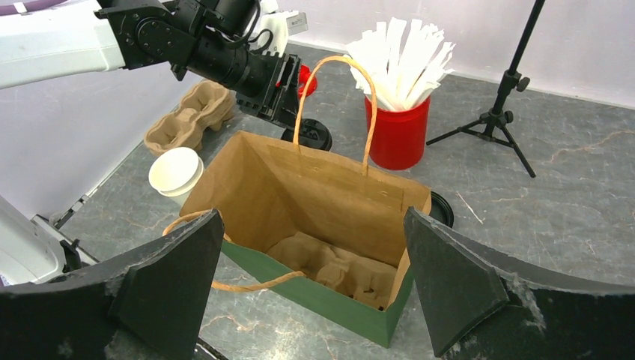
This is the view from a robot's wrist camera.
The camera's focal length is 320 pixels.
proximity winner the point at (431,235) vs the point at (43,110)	the point at (431,235)
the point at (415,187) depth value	28.3 centimetres
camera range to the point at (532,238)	49.5 centimetres
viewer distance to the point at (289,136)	54.2 centimetres
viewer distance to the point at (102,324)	6.6 centimetres
